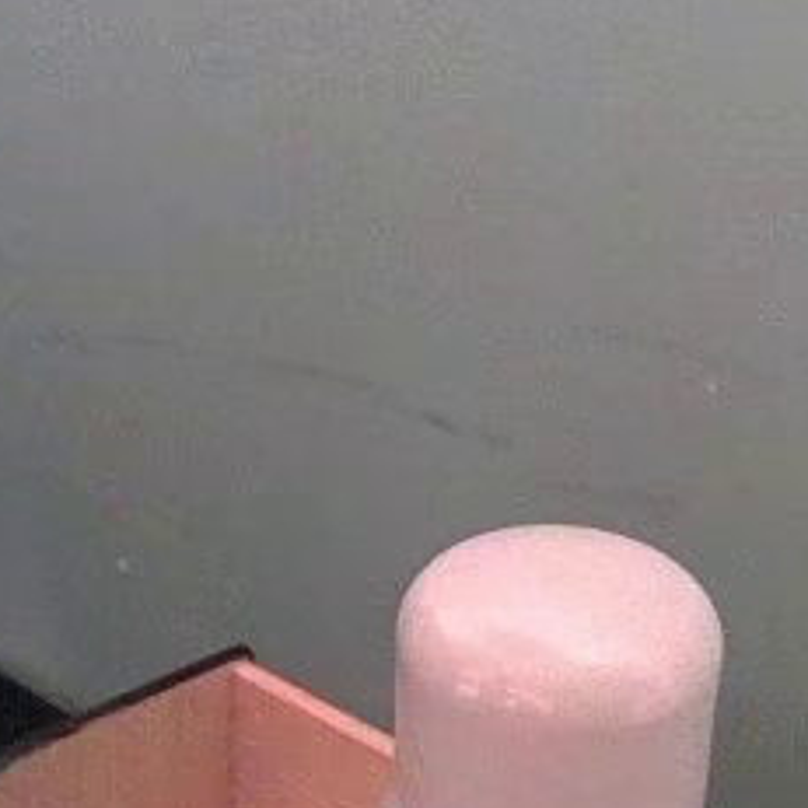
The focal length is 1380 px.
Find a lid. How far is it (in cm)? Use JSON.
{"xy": [554, 648], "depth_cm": 13.4}
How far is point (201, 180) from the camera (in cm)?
44.6
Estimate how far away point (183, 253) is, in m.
0.46
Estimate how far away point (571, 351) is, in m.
0.37
